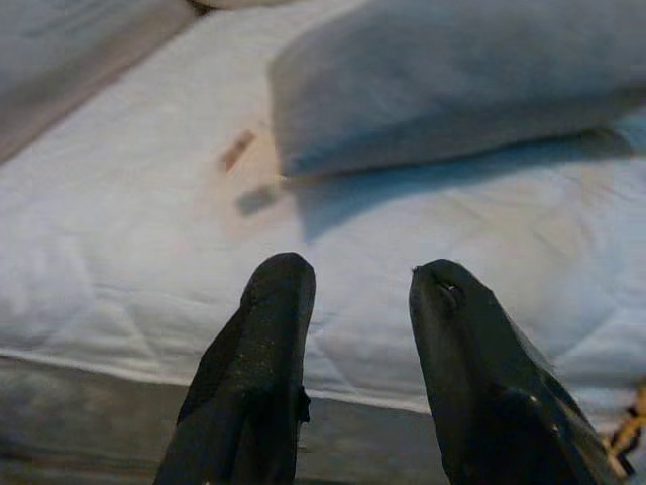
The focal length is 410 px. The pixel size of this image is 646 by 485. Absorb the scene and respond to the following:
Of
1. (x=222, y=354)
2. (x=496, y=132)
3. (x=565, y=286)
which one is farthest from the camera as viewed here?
(x=496, y=132)

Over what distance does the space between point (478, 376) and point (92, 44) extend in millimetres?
1022

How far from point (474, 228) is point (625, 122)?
243 millimetres

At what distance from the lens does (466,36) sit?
1.165 feet

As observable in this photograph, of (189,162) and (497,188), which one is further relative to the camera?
(189,162)

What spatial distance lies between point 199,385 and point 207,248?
374 millimetres

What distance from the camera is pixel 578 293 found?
0.340 m

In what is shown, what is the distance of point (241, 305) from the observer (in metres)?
0.081

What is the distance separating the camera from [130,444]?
1.729 ft

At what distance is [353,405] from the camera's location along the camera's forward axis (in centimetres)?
38.8

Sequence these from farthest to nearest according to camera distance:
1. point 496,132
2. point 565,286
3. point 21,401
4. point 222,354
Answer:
point 21,401 → point 496,132 → point 565,286 → point 222,354

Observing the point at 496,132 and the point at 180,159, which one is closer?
the point at 496,132

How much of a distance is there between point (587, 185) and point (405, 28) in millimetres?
232

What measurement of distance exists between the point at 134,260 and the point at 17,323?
0.139 metres

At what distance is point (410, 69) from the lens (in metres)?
0.356

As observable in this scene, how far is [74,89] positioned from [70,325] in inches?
23.22

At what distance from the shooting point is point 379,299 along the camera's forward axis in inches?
14.33

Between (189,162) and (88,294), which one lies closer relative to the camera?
(88,294)

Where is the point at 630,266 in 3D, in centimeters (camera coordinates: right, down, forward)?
(25.3, 1.9, 34.5)

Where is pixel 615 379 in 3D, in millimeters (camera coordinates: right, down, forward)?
(229, 108, 329)

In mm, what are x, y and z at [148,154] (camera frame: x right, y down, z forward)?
(-250, -125, 581)

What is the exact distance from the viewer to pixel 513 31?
1.160ft

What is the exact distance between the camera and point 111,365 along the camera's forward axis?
412 millimetres
